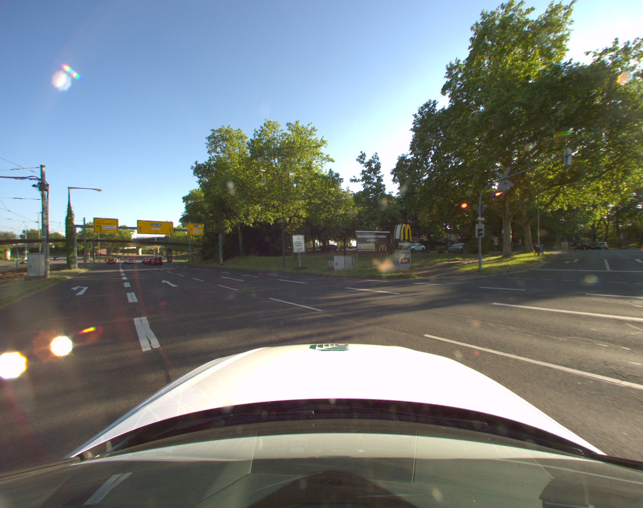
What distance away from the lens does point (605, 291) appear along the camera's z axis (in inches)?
312

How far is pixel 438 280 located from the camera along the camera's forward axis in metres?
13.0

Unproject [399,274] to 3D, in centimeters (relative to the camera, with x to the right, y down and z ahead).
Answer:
(451, 132, 1485)

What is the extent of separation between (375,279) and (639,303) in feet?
32.8

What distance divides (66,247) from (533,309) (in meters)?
42.5

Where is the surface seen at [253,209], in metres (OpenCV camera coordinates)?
(-10.80, -6.36, 35.96)

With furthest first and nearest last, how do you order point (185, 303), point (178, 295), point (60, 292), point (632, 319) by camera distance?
1. point (60, 292)
2. point (178, 295)
3. point (185, 303)
4. point (632, 319)

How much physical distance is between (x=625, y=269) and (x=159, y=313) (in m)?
22.5

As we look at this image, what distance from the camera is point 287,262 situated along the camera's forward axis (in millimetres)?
29412

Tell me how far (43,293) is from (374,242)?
18440 millimetres

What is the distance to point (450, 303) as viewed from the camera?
701 centimetres

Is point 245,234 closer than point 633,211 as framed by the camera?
Yes

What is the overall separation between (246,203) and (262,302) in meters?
21.6

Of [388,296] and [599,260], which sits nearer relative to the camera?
[388,296]

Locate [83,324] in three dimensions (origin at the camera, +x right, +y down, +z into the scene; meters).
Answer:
(-5.88, 1.73, 5.83)

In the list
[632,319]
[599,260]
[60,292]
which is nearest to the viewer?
[632,319]

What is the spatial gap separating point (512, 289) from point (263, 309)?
912 centimetres

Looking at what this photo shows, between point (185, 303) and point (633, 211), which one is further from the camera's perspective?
point (633, 211)

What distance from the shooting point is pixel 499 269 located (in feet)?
50.3

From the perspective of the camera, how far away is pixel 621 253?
25333mm

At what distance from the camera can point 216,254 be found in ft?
157

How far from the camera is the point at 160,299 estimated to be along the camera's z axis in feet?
30.2

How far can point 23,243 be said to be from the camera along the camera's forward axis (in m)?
60.0
